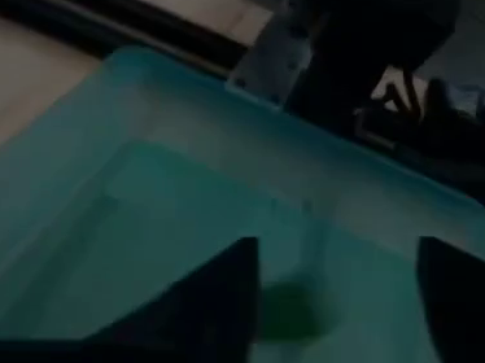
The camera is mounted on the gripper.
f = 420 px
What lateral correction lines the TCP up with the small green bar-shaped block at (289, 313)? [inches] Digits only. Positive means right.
-0.7
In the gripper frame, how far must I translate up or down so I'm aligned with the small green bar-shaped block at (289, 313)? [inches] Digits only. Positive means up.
-4.1
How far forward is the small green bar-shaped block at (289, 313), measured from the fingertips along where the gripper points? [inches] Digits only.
4.6
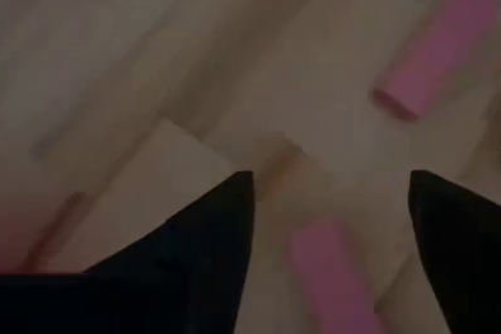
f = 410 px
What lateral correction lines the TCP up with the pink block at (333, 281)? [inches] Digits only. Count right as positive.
+0.3
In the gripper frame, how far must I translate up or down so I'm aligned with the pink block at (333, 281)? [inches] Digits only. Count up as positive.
-3.3
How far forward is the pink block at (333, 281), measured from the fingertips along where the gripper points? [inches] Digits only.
2.4
